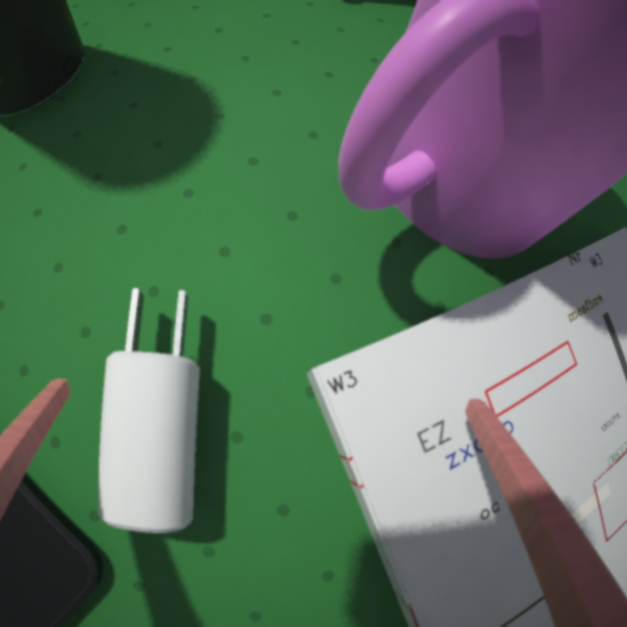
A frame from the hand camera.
Is the book left or right of the robot hand?
Right

fingertips—the mug distance?
Roughly 3.4 inches

how far forward must the claw go to be level with the book
Roughly 0.3 inches

